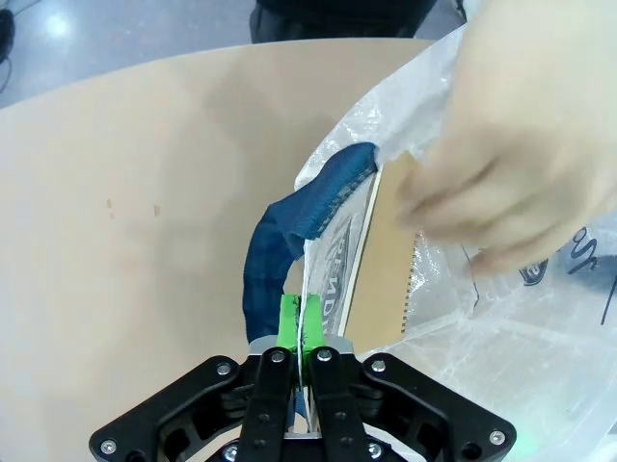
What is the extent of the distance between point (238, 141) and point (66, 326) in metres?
0.300

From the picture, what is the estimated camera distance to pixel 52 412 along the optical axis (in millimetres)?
313

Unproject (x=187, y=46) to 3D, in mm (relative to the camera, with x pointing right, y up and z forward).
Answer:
(-452, 709, 1122)

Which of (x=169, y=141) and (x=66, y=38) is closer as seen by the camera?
(x=169, y=141)

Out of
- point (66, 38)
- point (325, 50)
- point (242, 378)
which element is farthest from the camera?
point (66, 38)

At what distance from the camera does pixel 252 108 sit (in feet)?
1.278

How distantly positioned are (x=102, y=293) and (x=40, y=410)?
0.197m

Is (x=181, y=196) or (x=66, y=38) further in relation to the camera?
(x=66, y=38)

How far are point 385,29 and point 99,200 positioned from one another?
0.478 metres

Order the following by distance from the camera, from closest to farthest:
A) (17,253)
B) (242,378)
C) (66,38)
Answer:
(242,378) < (17,253) < (66,38)

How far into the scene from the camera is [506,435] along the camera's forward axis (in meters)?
0.069

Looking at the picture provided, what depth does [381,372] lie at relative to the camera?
9.9 cm

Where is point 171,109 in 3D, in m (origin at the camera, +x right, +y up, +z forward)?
(-0.160, 0.148, 0.369)

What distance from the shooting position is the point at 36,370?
0.312 metres

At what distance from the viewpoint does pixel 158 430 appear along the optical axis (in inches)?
2.99

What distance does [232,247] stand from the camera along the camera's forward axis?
37.7 centimetres

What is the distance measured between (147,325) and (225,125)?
24.4 cm

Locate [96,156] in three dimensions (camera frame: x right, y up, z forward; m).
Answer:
(-0.246, 0.092, 0.348)

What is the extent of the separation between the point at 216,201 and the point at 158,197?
66 millimetres

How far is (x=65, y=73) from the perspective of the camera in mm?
1015

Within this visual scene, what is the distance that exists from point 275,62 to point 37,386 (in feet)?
1.673

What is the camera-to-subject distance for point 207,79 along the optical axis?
380mm
